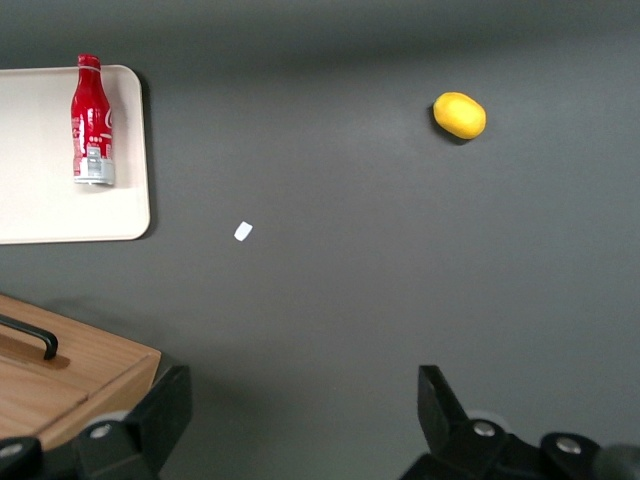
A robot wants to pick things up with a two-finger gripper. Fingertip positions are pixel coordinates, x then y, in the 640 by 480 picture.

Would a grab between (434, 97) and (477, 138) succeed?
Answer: Yes

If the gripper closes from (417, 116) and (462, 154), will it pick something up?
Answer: No

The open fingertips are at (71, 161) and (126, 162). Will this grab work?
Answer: No

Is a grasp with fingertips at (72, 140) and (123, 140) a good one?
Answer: Yes

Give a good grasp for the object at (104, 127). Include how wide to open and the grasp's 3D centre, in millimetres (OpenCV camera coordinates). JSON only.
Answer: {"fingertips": [[68, 112], [124, 113]], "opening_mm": 85, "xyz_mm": [-345, -194, 578]}

